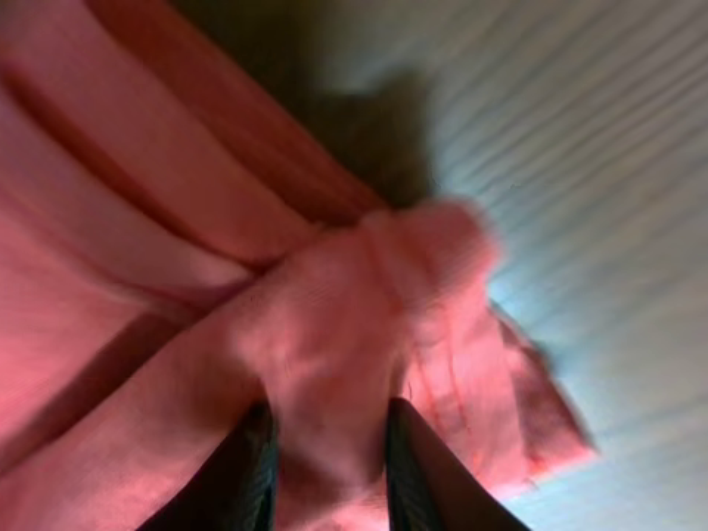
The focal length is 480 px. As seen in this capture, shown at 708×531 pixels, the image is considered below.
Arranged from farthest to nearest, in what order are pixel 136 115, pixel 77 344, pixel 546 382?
pixel 546 382 → pixel 77 344 → pixel 136 115

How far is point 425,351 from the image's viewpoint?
0.094 m

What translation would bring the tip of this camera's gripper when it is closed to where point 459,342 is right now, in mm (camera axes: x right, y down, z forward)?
(27, -19, 3)

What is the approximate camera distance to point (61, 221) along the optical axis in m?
0.074

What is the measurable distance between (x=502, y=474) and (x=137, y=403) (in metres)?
0.084

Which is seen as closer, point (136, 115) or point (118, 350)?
point (136, 115)

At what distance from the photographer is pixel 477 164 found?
0.300 ft

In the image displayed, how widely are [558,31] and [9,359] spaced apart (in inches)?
4.55

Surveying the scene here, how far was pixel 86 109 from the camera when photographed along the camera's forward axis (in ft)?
0.222

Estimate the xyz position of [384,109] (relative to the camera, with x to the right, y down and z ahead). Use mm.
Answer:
(5, -27, 82)

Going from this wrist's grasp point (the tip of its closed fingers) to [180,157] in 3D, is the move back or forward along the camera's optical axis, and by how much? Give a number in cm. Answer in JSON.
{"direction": "back", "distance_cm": 2.1}

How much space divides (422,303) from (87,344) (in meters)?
0.065

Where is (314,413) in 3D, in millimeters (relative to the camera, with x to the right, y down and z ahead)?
(-7, 27, 86)

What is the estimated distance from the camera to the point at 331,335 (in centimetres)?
8.4

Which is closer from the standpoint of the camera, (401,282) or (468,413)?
(401,282)

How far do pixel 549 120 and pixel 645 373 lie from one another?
0.093 m

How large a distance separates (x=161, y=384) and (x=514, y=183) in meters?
0.077

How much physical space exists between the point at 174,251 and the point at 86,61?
0.103 feet

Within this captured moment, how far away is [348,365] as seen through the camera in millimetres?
85

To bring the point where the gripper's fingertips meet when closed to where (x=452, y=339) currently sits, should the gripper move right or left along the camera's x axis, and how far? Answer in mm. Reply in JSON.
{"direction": "right", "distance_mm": 25}

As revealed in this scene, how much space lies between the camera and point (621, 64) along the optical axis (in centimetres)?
8.4

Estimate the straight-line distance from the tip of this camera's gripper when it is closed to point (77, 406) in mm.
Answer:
54

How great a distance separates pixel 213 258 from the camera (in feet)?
0.271

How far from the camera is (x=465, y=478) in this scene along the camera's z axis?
2.54 inches

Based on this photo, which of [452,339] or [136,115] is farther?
[452,339]

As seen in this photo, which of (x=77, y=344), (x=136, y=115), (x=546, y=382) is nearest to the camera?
(x=136, y=115)

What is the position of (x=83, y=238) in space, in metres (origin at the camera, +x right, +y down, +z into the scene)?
(-0.045, -0.005, 0.077)
